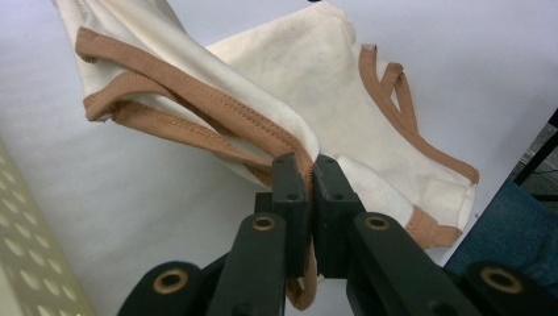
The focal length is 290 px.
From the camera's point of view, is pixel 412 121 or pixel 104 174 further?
pixel 412 121

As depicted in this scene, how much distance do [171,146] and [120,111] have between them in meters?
0.085

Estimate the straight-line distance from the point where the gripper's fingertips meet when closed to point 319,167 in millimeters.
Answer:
12

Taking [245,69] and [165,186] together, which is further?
[245,69]

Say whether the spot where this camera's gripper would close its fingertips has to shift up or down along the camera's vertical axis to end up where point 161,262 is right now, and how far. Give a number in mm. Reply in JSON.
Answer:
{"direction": "down", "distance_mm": 50}

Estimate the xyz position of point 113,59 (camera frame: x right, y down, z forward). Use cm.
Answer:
(-6.1, -3.6, 10.5)

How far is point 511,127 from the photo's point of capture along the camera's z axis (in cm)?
24.5

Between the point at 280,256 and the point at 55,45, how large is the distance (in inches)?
10.82

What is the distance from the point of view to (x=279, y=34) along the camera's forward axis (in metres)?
0.261

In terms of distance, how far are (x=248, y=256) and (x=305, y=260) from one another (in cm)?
2.9

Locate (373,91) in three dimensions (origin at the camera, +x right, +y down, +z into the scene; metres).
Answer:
(0.078, -0.055, 0.236)

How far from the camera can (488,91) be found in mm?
266

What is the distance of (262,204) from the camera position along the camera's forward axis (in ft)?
0.303

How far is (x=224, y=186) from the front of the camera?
0.186 m

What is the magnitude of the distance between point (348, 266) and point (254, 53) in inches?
8.58

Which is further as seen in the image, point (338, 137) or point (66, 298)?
point (338, 137)

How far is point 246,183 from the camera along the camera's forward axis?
0.189 meters

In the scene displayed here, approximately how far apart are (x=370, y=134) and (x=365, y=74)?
6.0 cm

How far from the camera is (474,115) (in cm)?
24.7

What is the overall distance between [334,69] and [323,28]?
4.5cm

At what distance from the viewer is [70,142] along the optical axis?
0.618 ft

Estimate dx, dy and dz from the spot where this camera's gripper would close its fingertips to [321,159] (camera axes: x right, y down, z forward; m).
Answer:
(0.008, -0.007, 0.002)

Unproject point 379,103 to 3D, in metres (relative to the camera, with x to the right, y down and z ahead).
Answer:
(0.082, -0.044, 0.229)

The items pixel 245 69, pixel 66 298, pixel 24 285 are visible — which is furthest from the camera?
pixel 245 69

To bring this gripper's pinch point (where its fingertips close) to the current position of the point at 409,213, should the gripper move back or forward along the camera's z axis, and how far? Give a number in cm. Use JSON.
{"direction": "forward", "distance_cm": 5.3}

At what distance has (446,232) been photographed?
171 millimetres

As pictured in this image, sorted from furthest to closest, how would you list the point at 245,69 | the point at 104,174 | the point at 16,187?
the point at 245,69, the point at 104,174, the point at 16,187
